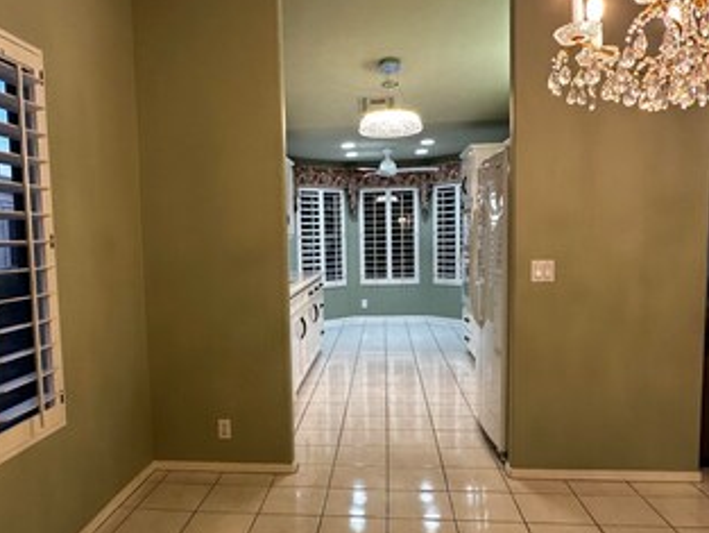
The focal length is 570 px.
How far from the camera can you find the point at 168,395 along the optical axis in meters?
3.14

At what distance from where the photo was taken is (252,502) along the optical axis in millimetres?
2788

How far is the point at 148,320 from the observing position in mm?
3110

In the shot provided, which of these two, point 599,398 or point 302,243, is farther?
point 302,243

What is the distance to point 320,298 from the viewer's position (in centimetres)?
706

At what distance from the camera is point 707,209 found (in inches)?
119

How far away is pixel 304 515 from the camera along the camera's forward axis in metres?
2.66

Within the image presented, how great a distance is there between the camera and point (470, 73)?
5.45 metres

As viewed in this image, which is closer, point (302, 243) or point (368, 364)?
point (368, 364)

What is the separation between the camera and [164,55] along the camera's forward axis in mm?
3044

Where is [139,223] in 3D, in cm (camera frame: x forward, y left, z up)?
(306, 121, 23)

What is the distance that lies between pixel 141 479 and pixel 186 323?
890mm

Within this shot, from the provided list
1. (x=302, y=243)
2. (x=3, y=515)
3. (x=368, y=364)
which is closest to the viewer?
(x=3, y=515)

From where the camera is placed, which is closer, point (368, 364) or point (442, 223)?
point (368, 364)

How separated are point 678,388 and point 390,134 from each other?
328 centimetres

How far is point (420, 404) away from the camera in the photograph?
4619 millimetres

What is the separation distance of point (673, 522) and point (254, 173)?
8.62 ft

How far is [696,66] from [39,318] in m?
2.58

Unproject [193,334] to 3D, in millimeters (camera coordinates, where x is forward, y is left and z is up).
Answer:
(3113, 926, -393)

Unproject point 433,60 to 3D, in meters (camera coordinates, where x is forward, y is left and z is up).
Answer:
(5.05, -0.64, 1.75)

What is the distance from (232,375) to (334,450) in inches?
35.8

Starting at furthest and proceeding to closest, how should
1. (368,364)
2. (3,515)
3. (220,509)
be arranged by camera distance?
(368,364)
(220,509)
(3,515)

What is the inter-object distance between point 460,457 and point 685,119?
2176mm
